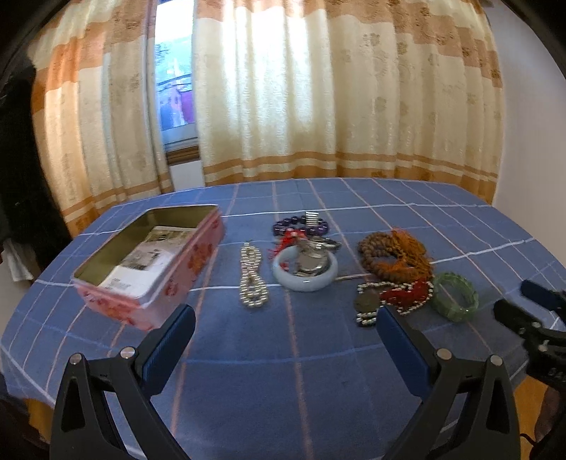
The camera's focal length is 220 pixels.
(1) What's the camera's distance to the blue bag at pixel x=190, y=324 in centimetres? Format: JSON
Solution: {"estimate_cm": null}
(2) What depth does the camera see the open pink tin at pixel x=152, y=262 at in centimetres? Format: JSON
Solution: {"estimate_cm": 27.1}
